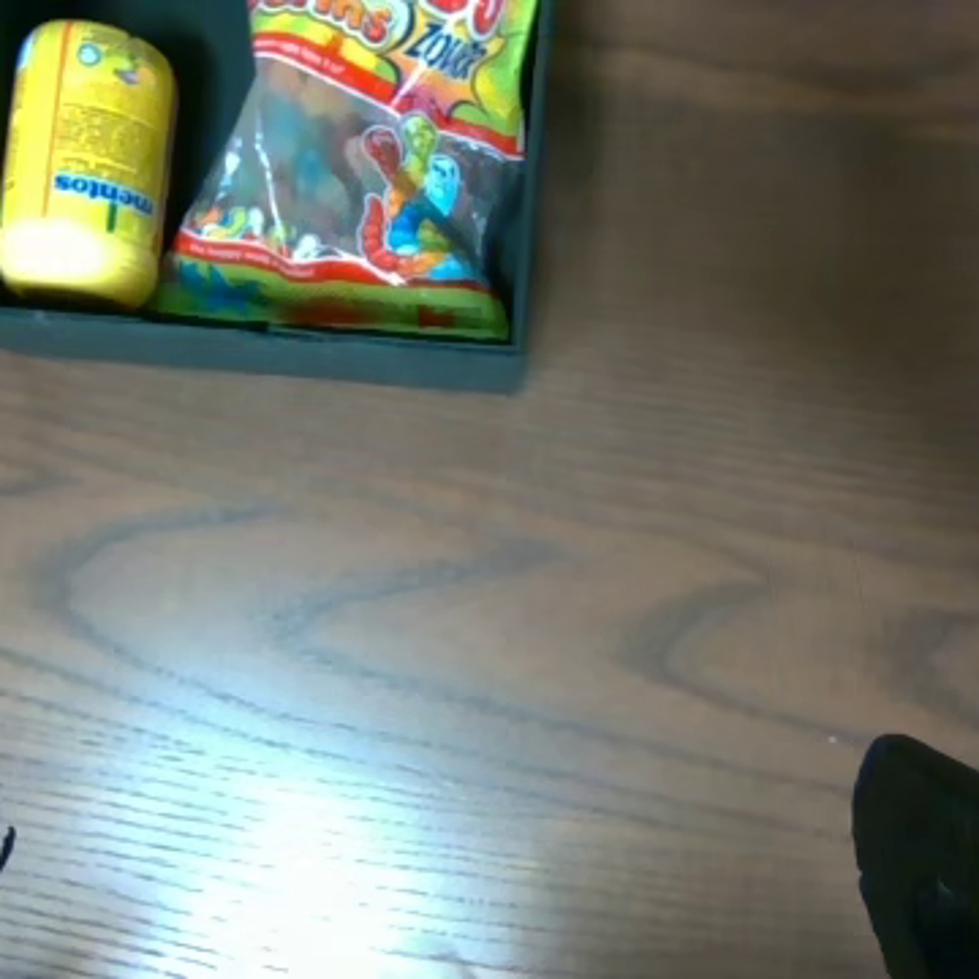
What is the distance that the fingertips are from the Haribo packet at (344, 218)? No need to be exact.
25 cm
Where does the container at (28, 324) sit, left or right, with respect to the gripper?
left
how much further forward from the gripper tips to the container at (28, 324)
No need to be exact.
22 cm
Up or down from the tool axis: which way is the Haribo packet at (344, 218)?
up
